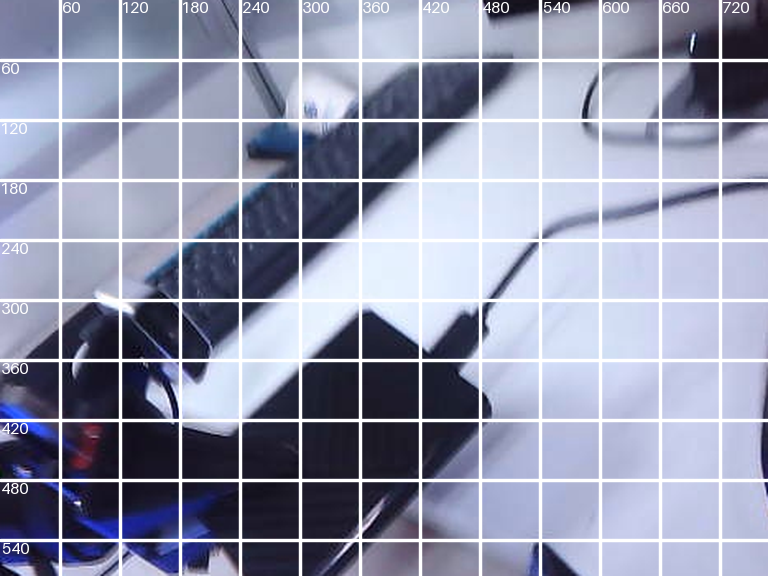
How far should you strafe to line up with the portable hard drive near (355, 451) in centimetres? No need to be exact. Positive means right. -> +2
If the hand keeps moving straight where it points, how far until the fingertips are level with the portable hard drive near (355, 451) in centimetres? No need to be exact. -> 16
